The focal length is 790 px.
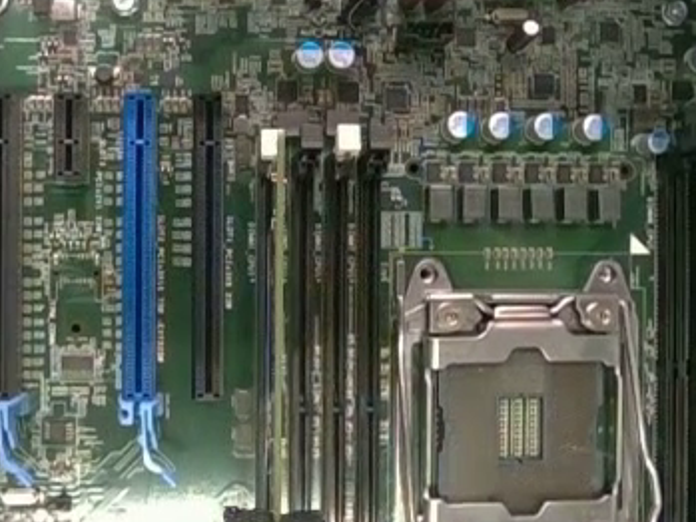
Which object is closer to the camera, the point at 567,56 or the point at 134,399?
the point at 134,399

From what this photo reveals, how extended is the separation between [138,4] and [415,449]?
16.1 centimetres

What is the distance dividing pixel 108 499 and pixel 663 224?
0.192 metres

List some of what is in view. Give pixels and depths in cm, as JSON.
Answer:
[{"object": "CPU socket", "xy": [519, 433], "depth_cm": 25.2}]

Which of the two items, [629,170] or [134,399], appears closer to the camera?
[134,399]

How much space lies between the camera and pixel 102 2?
0.231m

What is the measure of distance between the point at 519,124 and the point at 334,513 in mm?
133

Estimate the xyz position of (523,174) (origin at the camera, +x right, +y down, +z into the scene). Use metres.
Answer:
(0.054, -0.027, 0.253)

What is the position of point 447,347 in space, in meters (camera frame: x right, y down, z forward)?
(0.029, 0.026, 0.243)

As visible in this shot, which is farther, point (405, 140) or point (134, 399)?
point (405, 140)

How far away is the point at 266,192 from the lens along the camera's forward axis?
237mm

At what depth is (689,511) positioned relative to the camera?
0.863 ft

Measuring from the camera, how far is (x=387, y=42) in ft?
0.806

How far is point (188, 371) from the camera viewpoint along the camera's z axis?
0.777 feet

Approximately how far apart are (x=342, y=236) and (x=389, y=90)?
0.047 metres

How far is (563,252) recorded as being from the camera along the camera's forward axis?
256 mm

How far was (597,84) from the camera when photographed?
257mm

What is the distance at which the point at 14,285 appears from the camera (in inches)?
8.88
